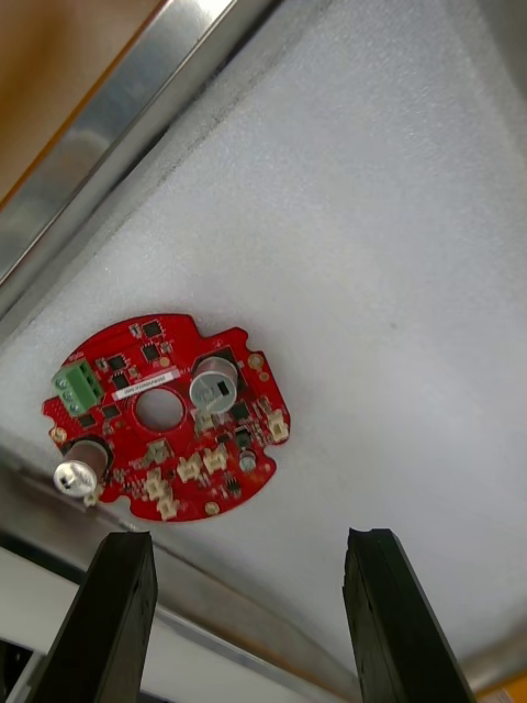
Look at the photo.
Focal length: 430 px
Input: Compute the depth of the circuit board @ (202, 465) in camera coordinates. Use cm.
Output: About 17.2 cm.
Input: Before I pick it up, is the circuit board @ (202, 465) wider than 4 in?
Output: No.
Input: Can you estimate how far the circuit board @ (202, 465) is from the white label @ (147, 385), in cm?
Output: About 4.0 cm.
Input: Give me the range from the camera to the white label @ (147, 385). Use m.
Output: About 0.162 m.
